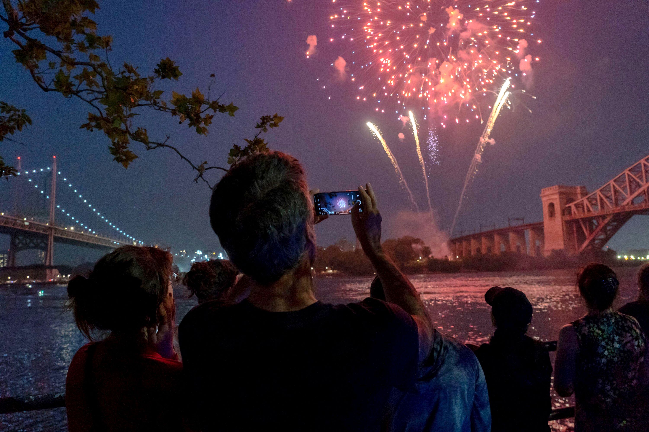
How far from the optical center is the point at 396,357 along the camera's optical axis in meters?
1.03

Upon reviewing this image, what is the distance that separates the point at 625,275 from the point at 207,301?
70.2m

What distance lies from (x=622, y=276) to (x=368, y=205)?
67.6 meters

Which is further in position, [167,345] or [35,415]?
[35,415]

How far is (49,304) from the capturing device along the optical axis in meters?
51.7

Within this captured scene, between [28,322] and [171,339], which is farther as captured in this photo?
[28,322]

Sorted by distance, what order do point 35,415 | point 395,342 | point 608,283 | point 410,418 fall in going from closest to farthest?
point 395,342
point 410,418
point 608,283
point 35,415

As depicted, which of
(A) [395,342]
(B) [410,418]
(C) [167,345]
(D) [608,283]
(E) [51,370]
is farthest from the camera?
(E) [51,370]

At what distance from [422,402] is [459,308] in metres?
32.9

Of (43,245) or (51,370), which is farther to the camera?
(43,245)

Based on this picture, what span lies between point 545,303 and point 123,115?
34.7 m

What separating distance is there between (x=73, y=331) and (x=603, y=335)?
127ft

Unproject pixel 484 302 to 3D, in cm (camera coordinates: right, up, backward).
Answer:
(1502, -812, -3803)

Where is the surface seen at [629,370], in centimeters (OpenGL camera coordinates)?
(170, -86, -226)

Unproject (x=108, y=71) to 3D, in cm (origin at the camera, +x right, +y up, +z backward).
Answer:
(-151, 101, -282)

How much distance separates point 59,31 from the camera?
8.88 feet

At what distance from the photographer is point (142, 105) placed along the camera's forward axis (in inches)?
118

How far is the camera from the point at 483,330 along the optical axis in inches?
886

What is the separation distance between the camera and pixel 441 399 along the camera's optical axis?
126cm

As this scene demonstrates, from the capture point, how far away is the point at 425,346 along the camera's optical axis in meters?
1.08

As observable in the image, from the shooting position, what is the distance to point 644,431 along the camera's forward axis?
229cm

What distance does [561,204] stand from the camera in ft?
191

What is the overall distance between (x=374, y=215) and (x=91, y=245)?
231 feet
